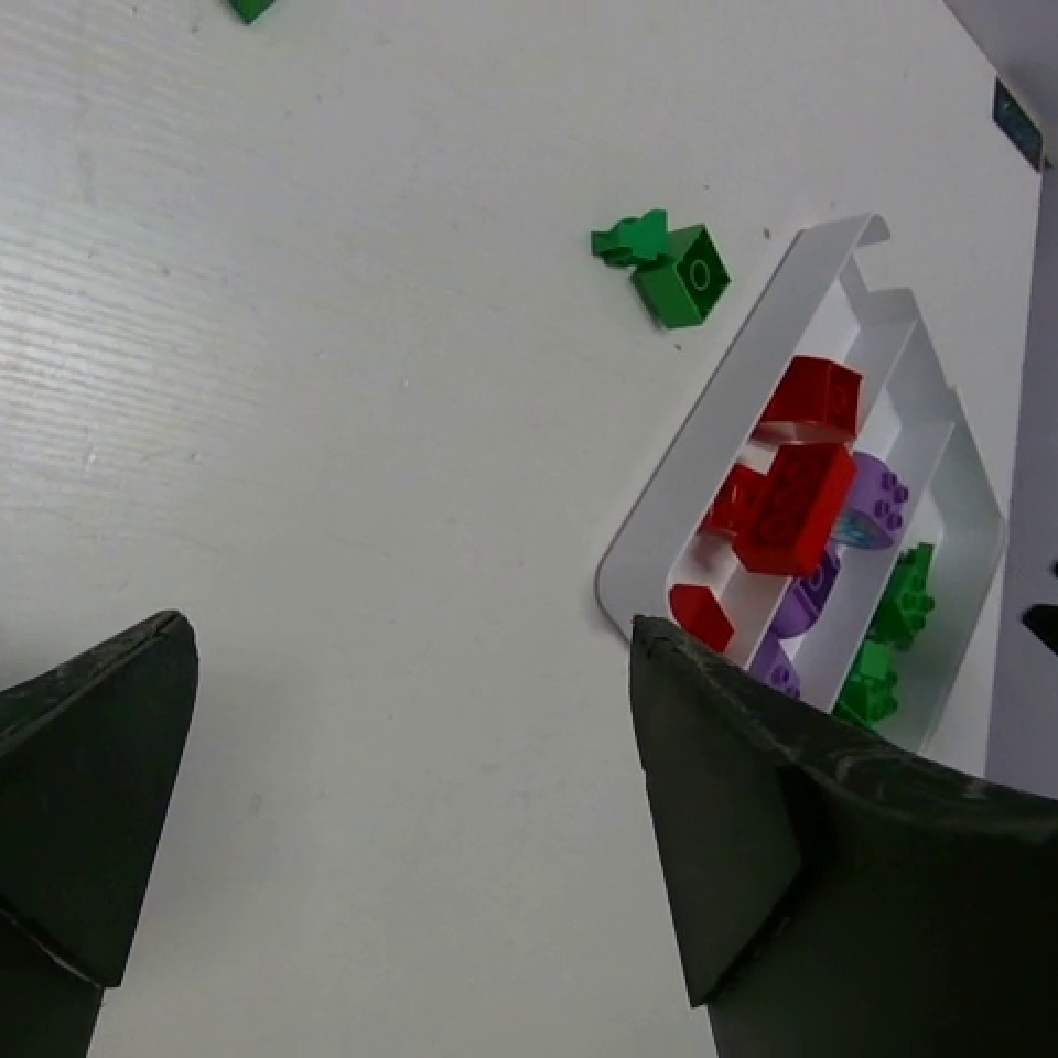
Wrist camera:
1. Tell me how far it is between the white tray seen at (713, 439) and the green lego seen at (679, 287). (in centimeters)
7.0cm.
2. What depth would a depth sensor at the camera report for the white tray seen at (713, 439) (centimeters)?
39.1cm.
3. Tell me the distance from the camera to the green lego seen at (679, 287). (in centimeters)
37.0cm.
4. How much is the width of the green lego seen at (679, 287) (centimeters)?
4.0cm.
